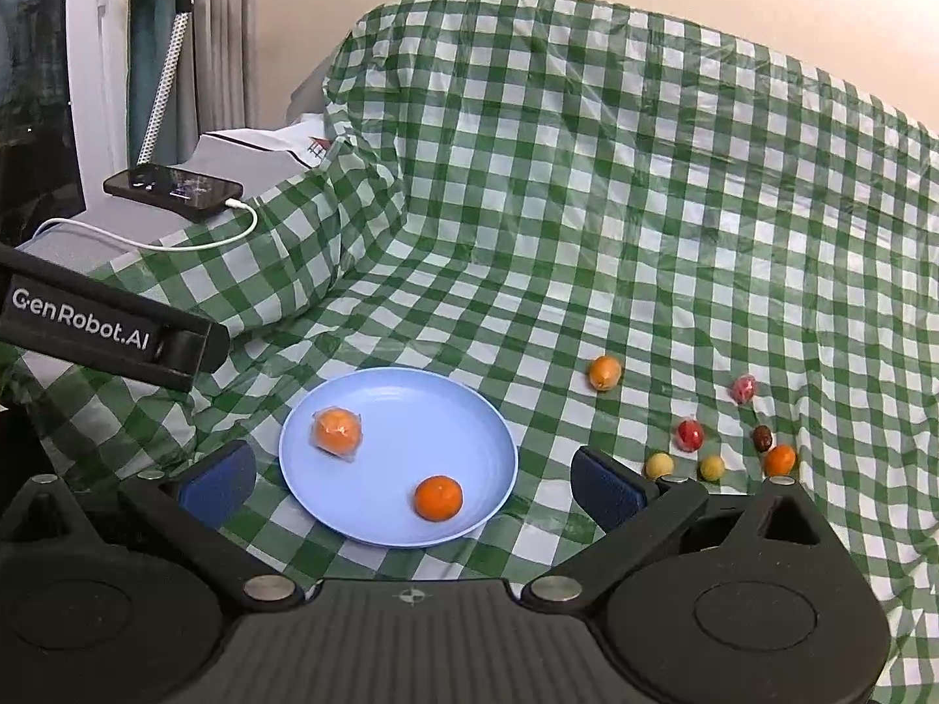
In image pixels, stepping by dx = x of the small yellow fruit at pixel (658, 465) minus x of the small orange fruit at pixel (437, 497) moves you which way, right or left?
right
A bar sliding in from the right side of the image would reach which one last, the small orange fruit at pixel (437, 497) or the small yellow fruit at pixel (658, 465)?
the small orange fruit
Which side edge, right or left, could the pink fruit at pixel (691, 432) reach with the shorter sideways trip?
right
